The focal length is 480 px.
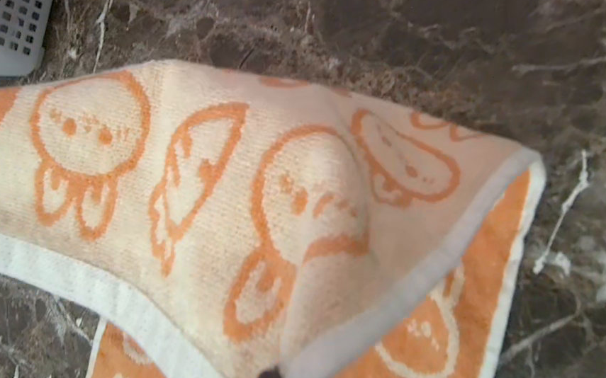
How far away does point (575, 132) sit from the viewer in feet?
0.721

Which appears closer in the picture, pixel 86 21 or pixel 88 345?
pixel 88 345

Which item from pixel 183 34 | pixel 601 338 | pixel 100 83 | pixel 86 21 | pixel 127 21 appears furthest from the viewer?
pixel 86 21

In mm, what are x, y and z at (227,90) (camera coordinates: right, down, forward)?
(-23, -28, 139)

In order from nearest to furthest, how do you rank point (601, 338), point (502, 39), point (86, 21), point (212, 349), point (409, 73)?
1. point (212, 349)
2. point (601, 338)
3. point (502, 39)
4. point (409, 73)
5. point (86, 21)

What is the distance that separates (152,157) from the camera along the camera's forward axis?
14.9cm

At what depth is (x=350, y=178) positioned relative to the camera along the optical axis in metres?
0.120

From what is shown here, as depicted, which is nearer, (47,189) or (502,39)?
(47,189)

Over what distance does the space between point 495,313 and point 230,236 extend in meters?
0.152

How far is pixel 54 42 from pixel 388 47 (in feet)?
1.088

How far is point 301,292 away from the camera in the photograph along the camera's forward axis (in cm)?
11.1

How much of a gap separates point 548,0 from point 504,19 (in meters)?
0.021

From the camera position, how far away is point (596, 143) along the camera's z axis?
8.50 inches

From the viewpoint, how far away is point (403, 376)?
0.804 feet

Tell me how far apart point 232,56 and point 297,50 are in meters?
0.052

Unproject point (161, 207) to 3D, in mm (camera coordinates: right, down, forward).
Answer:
(-43, 5, 144)

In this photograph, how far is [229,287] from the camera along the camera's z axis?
0.411 feet

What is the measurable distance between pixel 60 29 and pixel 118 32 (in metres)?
0.085

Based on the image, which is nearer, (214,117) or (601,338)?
(214,117)

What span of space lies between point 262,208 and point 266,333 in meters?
0.028

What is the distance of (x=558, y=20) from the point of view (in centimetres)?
22.5

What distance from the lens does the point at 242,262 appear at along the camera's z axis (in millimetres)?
125

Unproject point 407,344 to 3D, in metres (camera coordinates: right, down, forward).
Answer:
(0.050, 0.069, 0.246)
